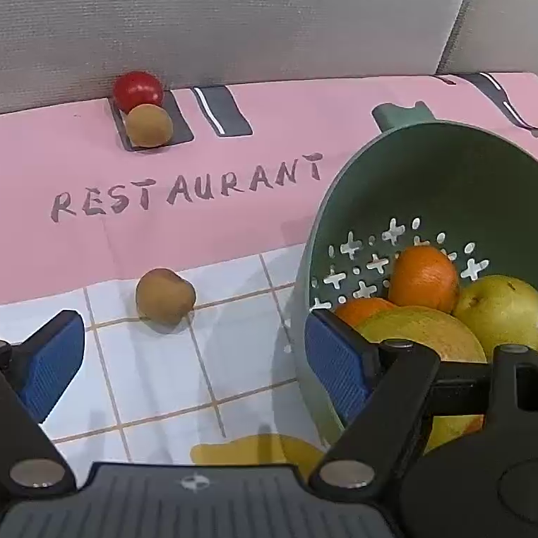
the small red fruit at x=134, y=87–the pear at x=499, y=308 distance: 25.0 cm.
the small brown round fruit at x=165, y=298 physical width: 2.9 cm.
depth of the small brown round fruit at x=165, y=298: 24.5 cm.
